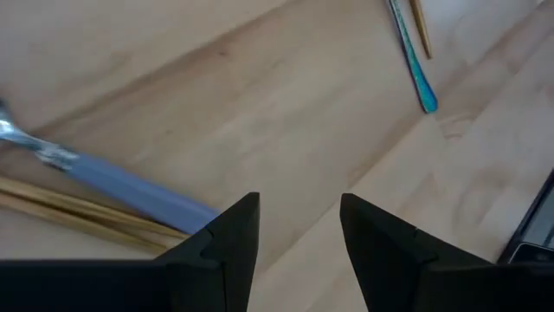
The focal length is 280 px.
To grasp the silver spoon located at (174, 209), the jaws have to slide left.
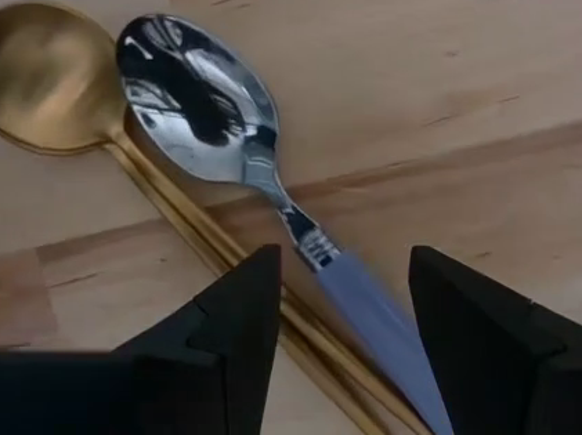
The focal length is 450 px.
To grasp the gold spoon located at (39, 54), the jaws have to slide left.
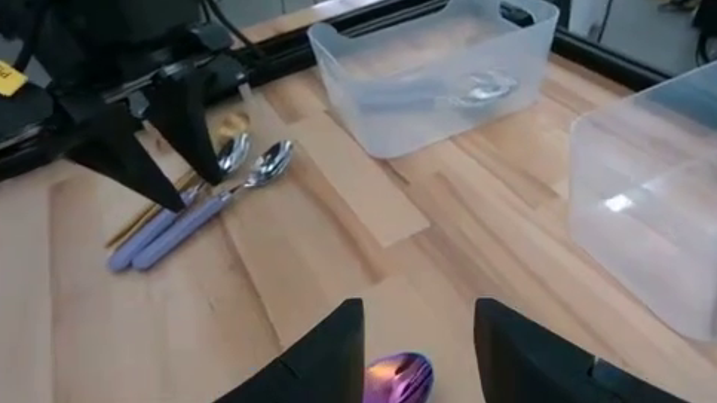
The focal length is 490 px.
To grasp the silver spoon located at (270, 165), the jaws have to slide left.
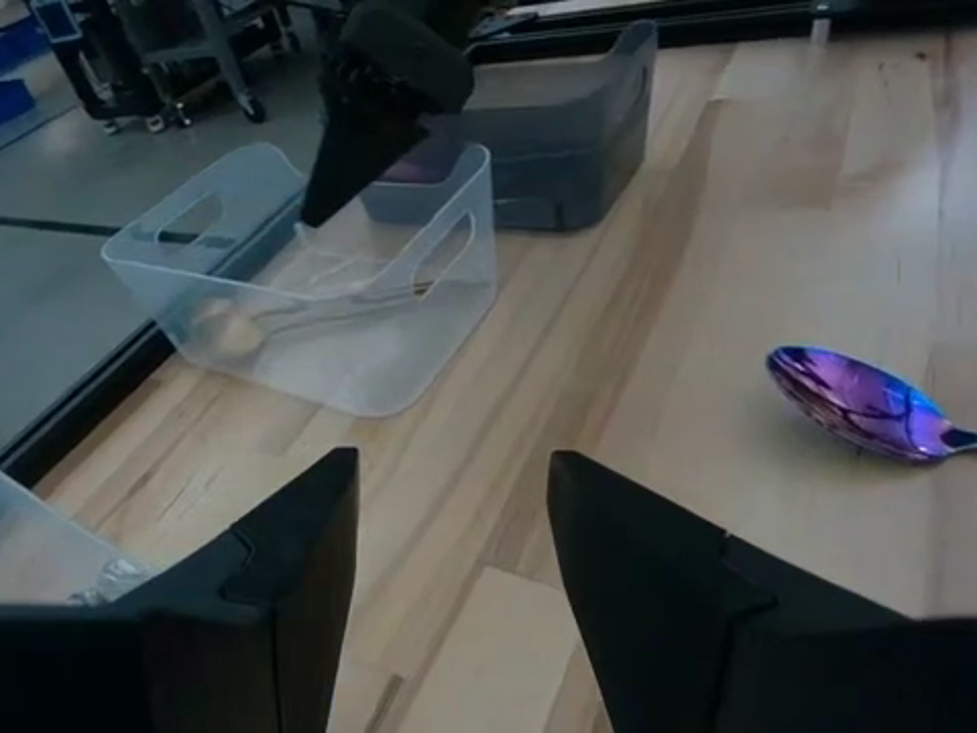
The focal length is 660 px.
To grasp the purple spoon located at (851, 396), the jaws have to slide right.
